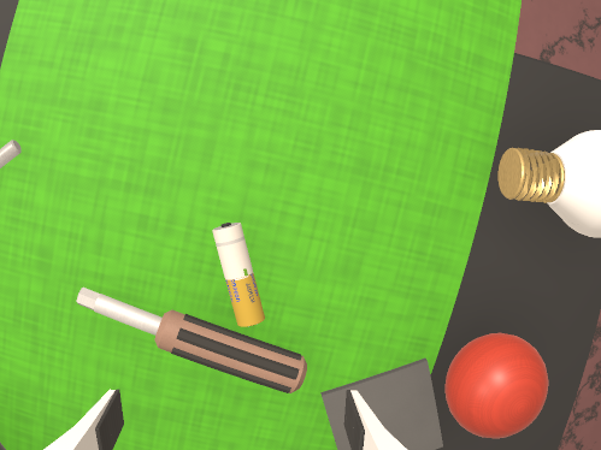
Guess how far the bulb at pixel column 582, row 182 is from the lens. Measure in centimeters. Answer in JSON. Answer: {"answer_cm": 21.4}
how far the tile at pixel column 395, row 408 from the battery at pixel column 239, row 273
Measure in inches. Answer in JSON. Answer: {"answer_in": 4.7}
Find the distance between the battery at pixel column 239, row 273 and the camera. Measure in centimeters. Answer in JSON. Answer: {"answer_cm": 23.4}
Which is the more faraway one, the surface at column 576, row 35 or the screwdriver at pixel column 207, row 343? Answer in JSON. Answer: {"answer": "surface at column 576, row 35"}
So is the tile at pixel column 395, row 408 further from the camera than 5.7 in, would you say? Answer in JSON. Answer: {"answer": true}
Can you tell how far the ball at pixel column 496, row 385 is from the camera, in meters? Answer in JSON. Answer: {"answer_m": 0.217}
